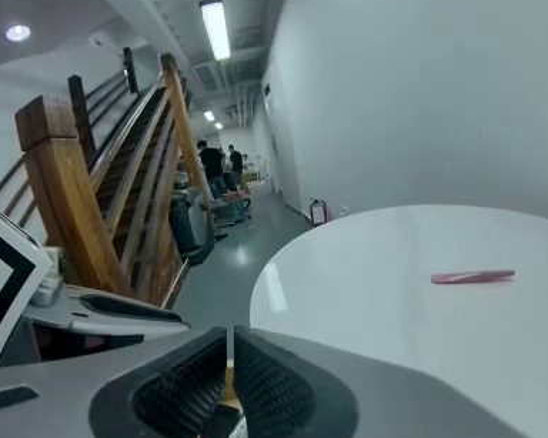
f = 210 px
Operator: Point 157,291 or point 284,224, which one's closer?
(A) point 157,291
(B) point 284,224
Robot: A
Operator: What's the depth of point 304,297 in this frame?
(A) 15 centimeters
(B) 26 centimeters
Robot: B
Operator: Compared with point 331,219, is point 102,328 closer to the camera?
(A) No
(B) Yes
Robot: B
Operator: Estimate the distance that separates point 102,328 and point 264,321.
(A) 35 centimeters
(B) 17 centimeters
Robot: B
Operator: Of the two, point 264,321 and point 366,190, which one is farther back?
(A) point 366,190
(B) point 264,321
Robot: A
